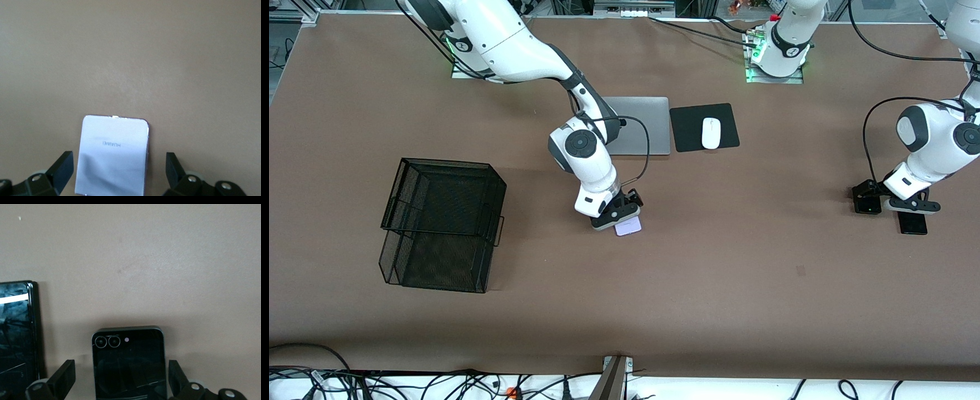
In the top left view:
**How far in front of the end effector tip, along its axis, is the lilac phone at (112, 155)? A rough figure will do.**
1 cm

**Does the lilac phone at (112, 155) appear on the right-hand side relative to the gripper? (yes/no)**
no

